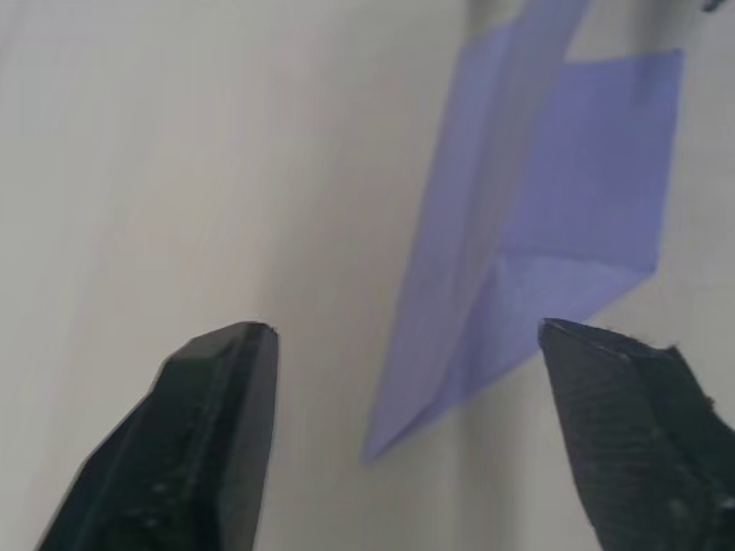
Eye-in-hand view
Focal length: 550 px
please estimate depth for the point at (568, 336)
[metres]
0.088
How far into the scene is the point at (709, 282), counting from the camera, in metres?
0.154
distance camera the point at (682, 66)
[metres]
0.178
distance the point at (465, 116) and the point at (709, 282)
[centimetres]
9.2
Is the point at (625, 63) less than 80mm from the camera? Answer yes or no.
no
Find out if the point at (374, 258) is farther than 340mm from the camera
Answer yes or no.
no
